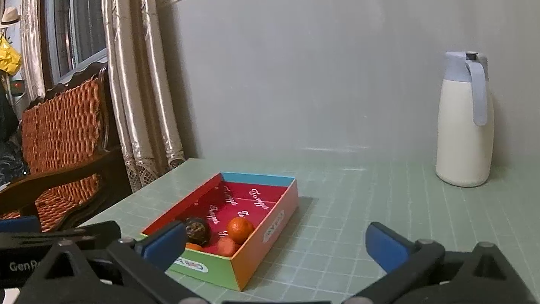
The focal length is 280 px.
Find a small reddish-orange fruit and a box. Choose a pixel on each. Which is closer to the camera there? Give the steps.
Small reddish-orange fruit: pixel (240, 228), depth ≈ 41.5 cm
Box: pixel (265, 198), depth ≈ 55.3 cm
Comparison: 41.5 < 55.3
Closer to the camera: small reddish-orange fruit
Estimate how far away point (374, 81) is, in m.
0.623
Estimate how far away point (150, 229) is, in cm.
39.4
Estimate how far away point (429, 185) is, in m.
0.520
